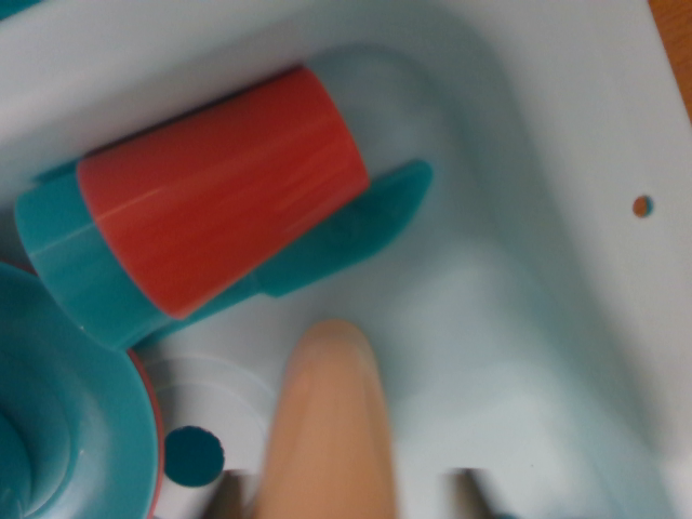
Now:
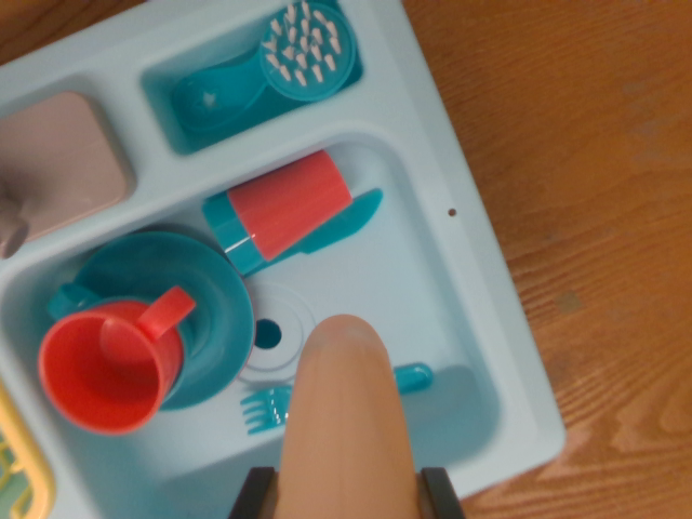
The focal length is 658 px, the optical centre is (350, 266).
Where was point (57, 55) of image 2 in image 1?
out of view
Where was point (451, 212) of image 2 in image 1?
[640, 206]
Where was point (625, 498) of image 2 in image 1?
out of view
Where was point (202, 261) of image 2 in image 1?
[43, 316]
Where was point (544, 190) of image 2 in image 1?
out of view
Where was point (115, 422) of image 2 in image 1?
out of view
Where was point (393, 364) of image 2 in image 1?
[448, 515]
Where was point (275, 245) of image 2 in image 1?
[191, 287]
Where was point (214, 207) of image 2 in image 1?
[45, 198]
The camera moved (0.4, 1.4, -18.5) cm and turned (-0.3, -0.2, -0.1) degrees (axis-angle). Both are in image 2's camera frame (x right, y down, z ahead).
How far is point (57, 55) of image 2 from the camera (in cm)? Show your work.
Match in image 1: out of view, so can't triangulate
Depth by eye ~ 27.9 cm
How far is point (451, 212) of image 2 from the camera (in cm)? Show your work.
Match in image 1: (640, 206)
Lens distortion: small
Corrected for the turn = (640, 206) rotated by (0.3, 0.2, 0.1) degrees = (643, 203)
Shift in x = 643 - 451 = 192 px
Pixels from centre = 643 - 350 = 293 px
Depth = (focal length * move right - pixels from centre * move ahead) / shift = (658 * 0.4 - 293 * (-18.5)) / 192 = (263.2 - (-5420.5)) / 192 = 5683.7 / 192 = 29.6 cm
